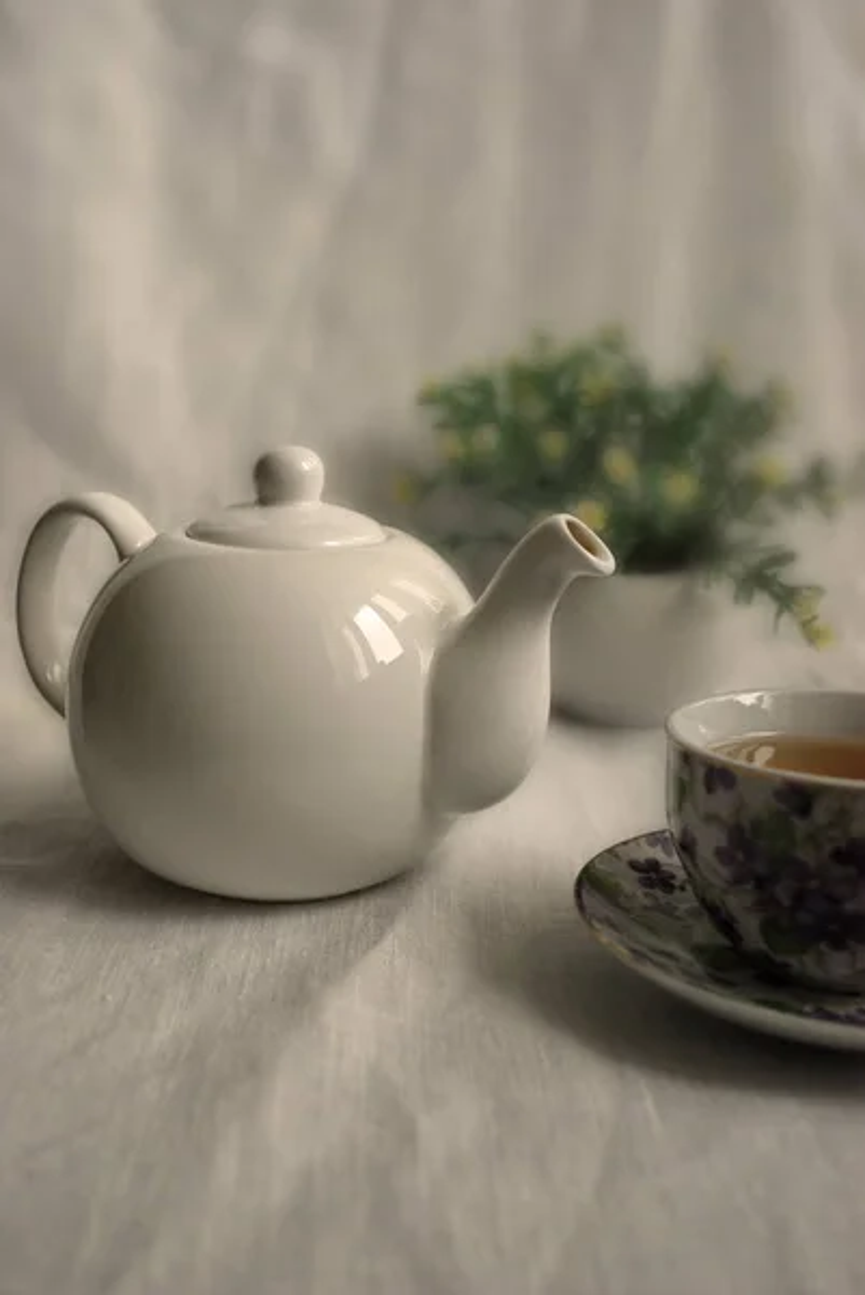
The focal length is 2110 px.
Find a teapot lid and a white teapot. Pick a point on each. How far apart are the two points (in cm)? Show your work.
Teapot lid: at (287, 510), depth ~ 73.0 cm
White teapot: at (294, 685), depth ~ 69.1 cm
Gap in the image plane ~ 6.0 cm
Depth gap = 73.0 - 69.1 = 3.9 cm
Straight-line distance = sqrt(gap in the image plane**2 + depth gap**2) = sqrt(6.0**2 + 3.9**2) = 7.2 cm
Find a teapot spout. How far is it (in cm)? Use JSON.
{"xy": [503, 670], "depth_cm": 70.9}
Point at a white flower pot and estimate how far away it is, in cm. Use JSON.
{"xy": [635, 648], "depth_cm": 94.5}
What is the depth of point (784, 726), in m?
0.693
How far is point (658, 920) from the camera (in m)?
0.679
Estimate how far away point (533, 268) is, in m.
1.030
